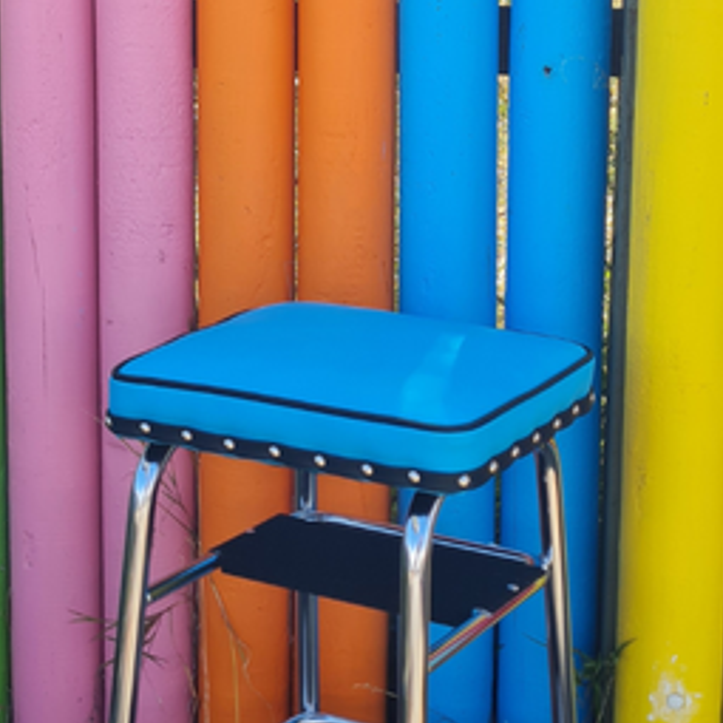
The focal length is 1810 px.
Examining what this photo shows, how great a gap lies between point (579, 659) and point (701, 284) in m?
0.67

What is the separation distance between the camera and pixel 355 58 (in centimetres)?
272

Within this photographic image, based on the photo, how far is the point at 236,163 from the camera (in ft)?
9.09

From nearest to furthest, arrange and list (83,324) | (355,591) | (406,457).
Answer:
(406,457), (355,591), (83,324)

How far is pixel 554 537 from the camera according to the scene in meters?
2.46

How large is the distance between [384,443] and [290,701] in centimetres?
107

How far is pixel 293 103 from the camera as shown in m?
2.83

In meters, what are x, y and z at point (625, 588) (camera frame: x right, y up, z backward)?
(0.40, -0.34, -2.74)

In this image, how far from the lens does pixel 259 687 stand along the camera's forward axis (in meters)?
2.98

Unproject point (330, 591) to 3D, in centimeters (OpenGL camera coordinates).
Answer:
(-4, -31, -243)

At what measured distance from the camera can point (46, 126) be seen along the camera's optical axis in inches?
110

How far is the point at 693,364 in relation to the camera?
8.56 ft

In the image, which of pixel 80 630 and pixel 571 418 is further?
pixel 80 630

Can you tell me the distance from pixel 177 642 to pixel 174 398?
0.90 metres

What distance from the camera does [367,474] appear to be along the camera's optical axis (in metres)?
2.07

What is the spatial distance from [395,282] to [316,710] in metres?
0.68

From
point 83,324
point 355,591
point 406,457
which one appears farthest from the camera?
point 83,324

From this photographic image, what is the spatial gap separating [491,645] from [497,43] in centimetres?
96

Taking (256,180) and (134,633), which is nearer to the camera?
(134,633)

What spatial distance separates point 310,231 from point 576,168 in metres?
0.42

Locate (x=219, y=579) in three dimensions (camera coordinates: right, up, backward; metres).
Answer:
(-0.23, -0.35, -2.93)

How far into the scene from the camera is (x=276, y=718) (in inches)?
119
